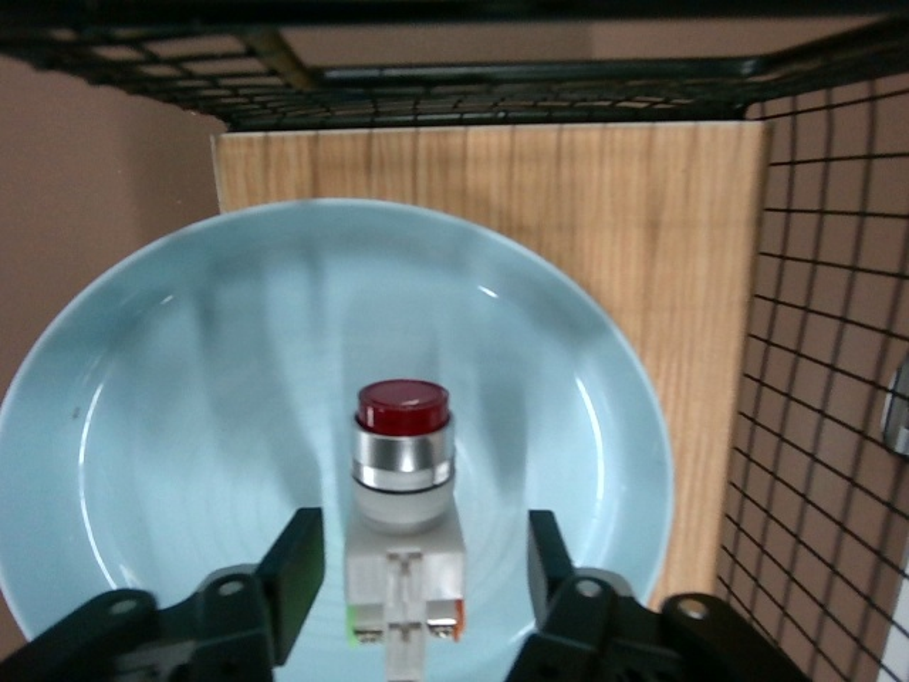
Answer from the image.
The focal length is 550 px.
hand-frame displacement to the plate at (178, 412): 7 cm left; 4 cm up; 0 cm back
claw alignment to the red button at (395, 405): 1 cm left; 5 cm up
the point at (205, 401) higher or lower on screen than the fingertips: higher
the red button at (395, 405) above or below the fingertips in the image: above
